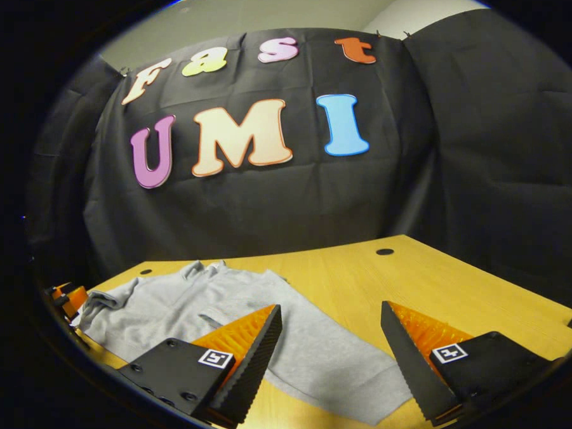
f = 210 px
Which one is farther, camera-wise: pixel x=341, y=77 or the table at pixel x=431, y=285?
pixel x=341, y=77
what is distance of pixel x=295, y=120 to the camera
68.1 centimeters
i need the depth for pixel x=329, y=273
48.8 centimeters
What's the range from the camera to pixel x=287, y=318?
31.4 centimeters
Camera-to-pixel x=309, y=212 range?
71.4 centimeters
How far is the table at pixel x=431, y=285 away from pixel x=286, y=308?
29.5 centimeters
Tell me the distance from the viewpoint to pixel x=405, y=162.
65.8 centimeters
